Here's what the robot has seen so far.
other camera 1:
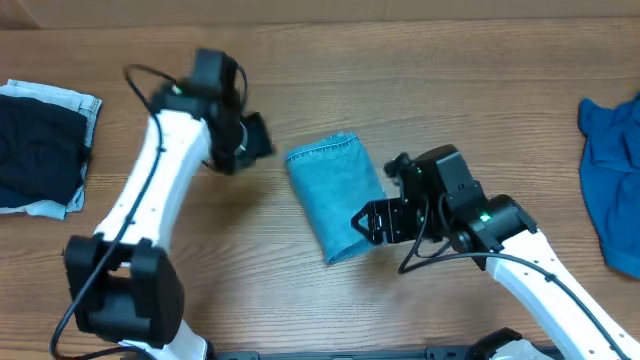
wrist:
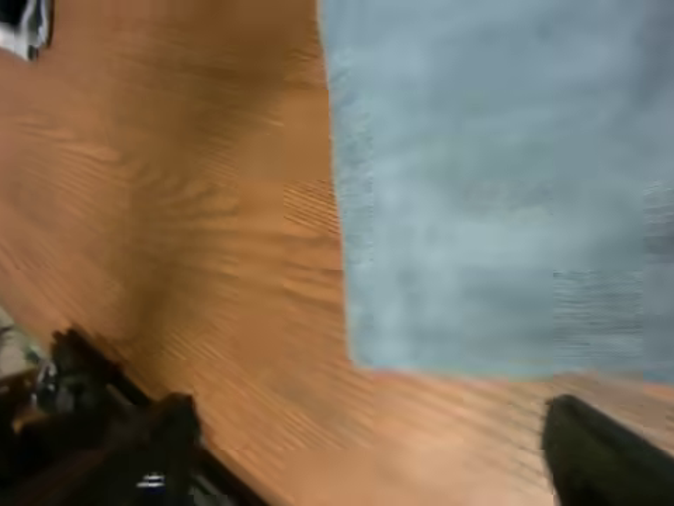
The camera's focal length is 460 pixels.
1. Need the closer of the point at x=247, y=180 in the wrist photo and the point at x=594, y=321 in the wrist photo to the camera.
point at x=594, y=321 in the wrist photo
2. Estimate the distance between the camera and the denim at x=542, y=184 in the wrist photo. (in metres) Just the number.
0.21
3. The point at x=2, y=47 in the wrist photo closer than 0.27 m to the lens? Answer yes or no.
no
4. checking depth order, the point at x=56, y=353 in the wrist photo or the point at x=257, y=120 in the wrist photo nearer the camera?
point at x=257, y=120 in the wrist photo
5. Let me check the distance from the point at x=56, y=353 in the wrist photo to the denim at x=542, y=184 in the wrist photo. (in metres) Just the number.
0.50
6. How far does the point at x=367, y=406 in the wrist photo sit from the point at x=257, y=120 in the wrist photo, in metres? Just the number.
0.21
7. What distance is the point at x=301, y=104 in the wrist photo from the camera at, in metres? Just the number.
0.30
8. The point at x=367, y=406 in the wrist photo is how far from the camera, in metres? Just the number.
0.28
